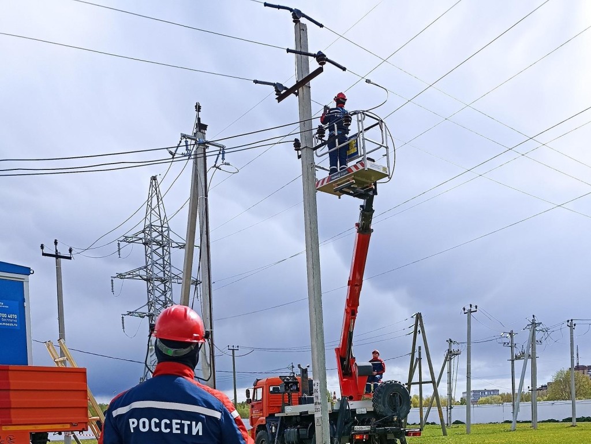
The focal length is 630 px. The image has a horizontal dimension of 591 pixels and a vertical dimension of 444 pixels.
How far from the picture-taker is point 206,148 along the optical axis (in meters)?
18.3

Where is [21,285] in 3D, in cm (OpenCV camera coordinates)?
(-564, 130, 1284)

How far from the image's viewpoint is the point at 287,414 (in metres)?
19.2

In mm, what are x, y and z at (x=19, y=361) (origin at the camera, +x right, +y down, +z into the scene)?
(-5515, 2777, 12508)

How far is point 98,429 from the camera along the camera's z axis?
46.8ft

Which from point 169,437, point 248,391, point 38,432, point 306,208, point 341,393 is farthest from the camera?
point 248,391

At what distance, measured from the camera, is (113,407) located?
130 inches

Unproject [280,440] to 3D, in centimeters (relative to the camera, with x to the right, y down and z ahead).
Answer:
(-45, 667, 1914)

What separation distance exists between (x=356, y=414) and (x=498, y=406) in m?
58.9

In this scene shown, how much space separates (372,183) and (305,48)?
12.3 feet

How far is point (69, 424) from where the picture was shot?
12461mm

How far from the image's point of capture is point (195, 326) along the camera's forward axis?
3.38 meters

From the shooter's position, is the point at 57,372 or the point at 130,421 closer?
the point at 130,421

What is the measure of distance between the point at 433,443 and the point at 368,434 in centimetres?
730

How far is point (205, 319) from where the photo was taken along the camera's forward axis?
16219 mm

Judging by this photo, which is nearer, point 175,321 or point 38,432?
point 175,321

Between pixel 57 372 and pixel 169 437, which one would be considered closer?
pixel 169 437

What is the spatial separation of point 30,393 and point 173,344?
9649 millimetres

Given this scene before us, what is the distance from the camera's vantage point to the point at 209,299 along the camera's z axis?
16.3 metres

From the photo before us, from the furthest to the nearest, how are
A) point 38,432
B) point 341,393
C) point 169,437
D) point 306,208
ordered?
point 341,393 → point 306,208 → point 38,432 → point 169,437

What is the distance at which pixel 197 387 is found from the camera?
126 inches

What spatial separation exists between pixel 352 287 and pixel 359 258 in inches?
37.5

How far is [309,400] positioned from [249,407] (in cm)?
393
